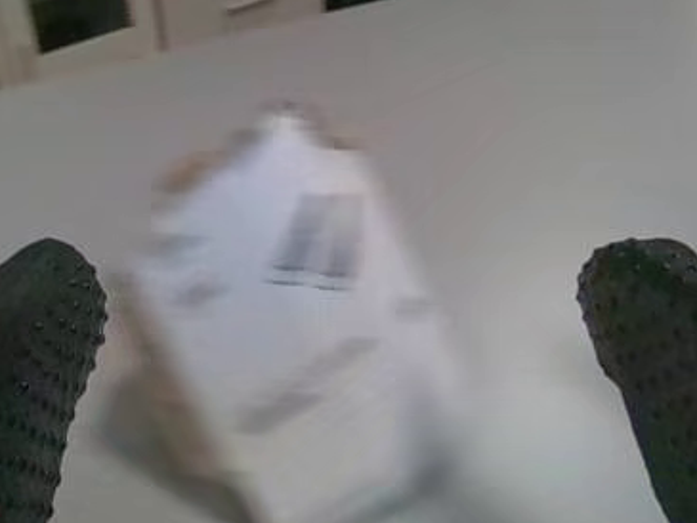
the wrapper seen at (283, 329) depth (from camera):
9.2 in.
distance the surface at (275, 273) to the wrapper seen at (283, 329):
0.7 in.
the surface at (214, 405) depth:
8.8 in.
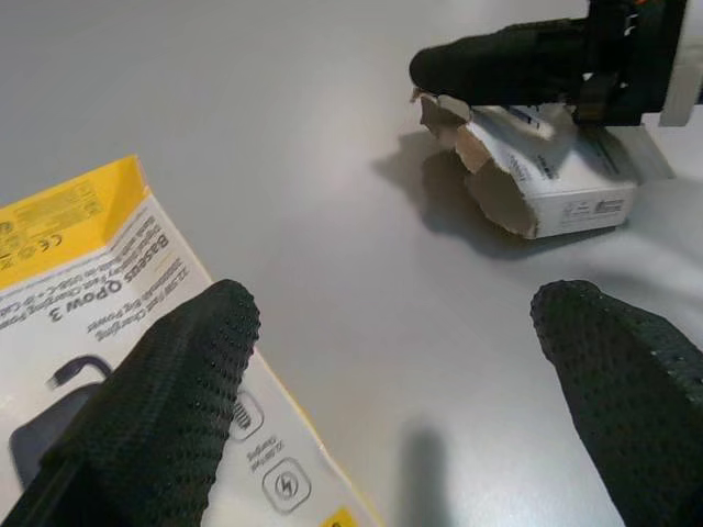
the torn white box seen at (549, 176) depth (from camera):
7.8 in.
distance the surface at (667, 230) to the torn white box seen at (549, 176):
2.8 in.
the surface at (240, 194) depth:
9.4 in.
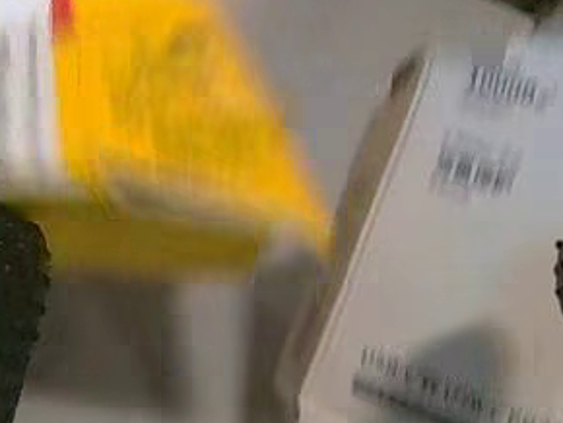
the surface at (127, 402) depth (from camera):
5.8 in.
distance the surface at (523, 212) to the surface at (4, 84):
3.5 in.
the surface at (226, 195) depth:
4.5 in.
